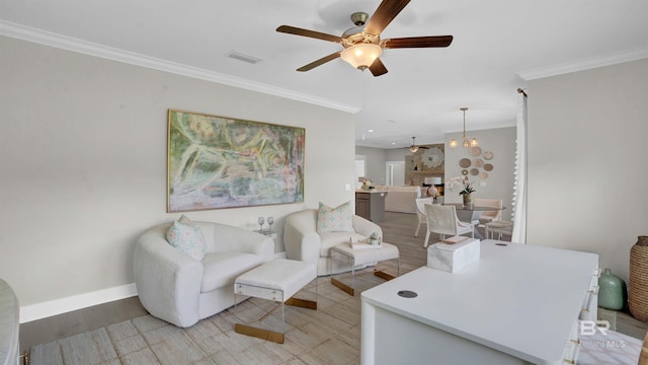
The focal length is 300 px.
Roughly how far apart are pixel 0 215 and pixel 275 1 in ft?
9.59

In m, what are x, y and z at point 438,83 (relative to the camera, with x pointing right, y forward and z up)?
(1.57, 4.11, 1.35)

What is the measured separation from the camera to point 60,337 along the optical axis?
2.41m

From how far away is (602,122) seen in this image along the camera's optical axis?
3221 mm

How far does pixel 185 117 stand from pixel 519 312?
3.58 meters

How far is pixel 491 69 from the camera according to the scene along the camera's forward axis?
3572 mm

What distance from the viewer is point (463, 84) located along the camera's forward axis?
417 cm

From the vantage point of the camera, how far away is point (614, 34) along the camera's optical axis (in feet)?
8.87

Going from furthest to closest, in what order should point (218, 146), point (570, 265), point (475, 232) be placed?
point (475, 232) → point (218, 146) → point (570, 265)

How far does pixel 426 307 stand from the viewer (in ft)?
3.87

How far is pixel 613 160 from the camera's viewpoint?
3.18 m

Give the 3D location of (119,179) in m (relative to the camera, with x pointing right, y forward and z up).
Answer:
(-2.12, 3.12, 0.03)

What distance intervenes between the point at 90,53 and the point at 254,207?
2.41 metres

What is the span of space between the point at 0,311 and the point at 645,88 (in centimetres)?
495

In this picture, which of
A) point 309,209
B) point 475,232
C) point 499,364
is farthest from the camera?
point 475,232

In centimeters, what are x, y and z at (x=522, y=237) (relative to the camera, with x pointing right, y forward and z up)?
(247, 372, -68)

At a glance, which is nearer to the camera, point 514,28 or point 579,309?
point 579,309

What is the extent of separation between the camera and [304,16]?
241 centimetres

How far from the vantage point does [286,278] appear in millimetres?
2533

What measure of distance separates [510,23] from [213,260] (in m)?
3.40

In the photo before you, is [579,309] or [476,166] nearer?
[579,309]

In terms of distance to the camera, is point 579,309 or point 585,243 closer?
point 579,309

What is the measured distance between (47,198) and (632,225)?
226 inches
